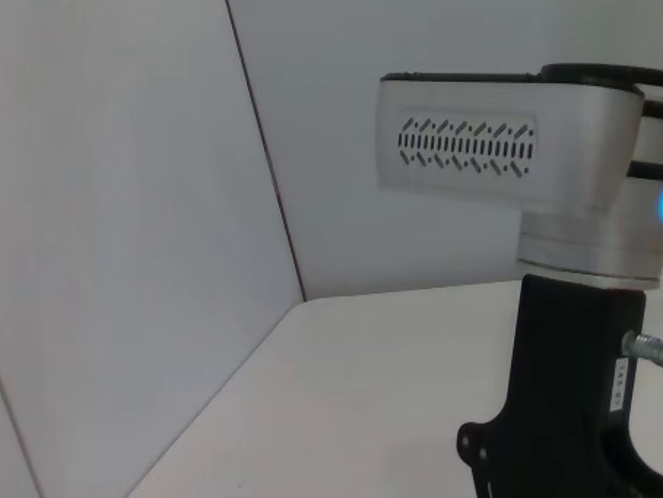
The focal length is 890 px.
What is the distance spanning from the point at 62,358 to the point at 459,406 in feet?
0.86

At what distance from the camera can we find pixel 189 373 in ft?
2.14

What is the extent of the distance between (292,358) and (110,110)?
26.6cm

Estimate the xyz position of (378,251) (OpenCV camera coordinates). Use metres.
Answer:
(0.044, 0.003, 0.819)

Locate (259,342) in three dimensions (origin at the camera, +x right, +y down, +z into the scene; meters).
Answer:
(-0.063, 0.081, 0.771)

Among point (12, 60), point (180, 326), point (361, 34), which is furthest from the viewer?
point (361, 34)

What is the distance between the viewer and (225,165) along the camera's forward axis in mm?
734

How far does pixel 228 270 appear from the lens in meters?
0.72

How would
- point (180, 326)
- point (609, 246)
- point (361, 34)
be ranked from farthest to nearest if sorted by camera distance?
point (361, 34) → point (180, 326) → point (609, 246)

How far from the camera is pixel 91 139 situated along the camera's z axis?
0.57m

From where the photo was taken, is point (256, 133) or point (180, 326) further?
point (256, 133)

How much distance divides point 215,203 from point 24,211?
219mm

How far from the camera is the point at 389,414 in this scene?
622 millimetres

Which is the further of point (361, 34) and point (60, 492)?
point (361, 34)

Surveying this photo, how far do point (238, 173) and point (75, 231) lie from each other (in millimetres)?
229

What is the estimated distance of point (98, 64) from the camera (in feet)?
1.93

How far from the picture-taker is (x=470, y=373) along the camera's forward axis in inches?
25.65

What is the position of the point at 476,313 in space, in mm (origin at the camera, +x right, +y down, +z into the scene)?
(122, 54, 748)

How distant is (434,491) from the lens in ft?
1.72

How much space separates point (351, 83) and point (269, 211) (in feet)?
0.44

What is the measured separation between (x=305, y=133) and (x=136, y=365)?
0.964 ft

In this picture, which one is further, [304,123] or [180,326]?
[304,123]

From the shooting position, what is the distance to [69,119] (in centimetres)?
55.4
